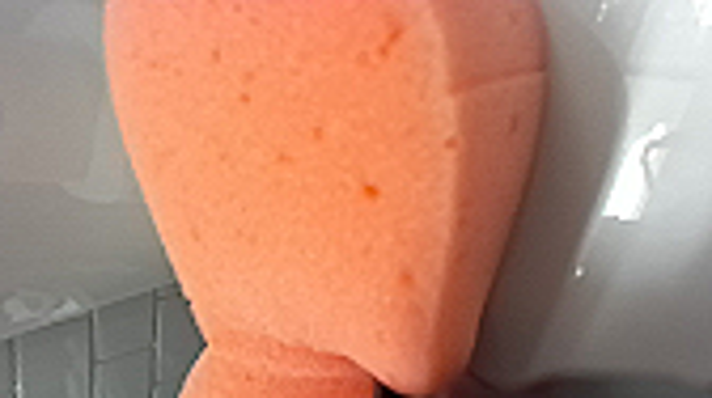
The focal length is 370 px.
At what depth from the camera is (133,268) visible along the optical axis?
0.337 metres

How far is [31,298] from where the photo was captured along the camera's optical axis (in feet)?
0.960

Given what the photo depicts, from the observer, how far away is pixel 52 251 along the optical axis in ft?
0.932

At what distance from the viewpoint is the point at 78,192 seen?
272 millimetres

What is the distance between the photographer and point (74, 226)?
28.3 centimetres

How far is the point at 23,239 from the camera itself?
0.873ft

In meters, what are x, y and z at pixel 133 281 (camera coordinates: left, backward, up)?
(0.200, -0.348, -0.075)

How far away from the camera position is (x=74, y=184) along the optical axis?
268 millimetres

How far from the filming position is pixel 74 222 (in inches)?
11.07

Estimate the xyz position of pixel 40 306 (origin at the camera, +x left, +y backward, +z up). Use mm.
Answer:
(250, -301, -86)

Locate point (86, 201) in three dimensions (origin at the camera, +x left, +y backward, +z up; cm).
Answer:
(19.6, -27.8, 0.1)

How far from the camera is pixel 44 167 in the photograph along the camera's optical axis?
253mm
